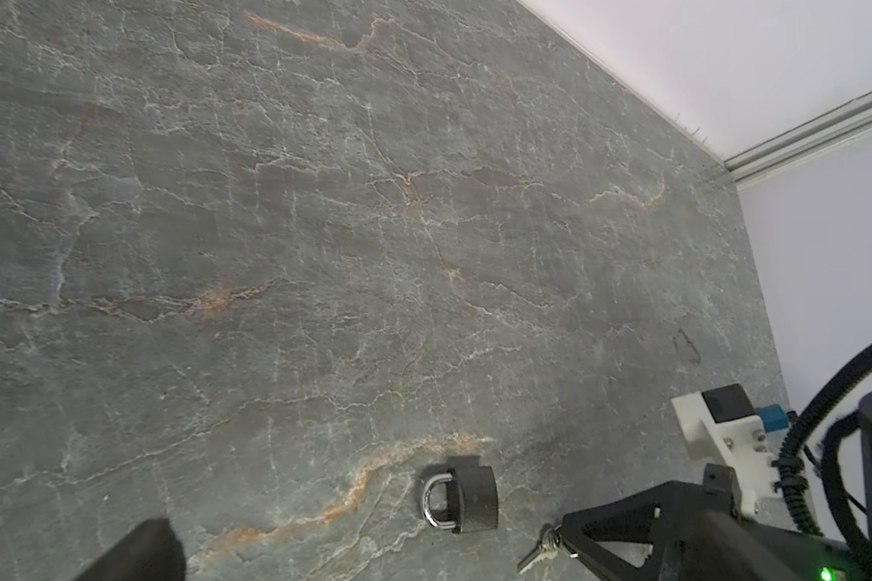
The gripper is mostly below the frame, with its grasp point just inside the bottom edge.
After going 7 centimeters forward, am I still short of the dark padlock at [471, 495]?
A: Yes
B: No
A
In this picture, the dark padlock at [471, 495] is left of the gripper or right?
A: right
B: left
A
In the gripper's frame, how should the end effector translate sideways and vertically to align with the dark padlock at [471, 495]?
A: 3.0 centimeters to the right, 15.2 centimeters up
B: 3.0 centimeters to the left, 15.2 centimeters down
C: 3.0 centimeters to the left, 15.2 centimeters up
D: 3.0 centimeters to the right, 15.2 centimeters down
D
